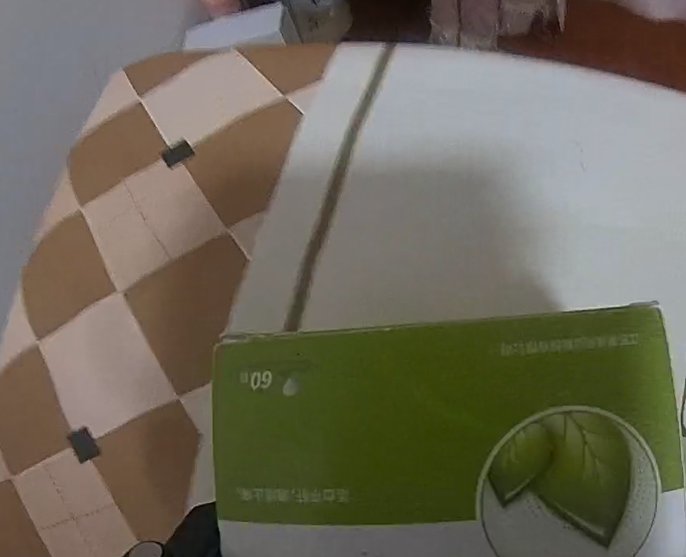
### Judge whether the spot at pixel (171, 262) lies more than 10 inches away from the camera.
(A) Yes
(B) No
B

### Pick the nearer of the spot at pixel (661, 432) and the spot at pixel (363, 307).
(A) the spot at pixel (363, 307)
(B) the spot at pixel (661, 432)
B

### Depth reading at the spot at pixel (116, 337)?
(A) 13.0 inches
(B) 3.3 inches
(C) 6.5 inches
C

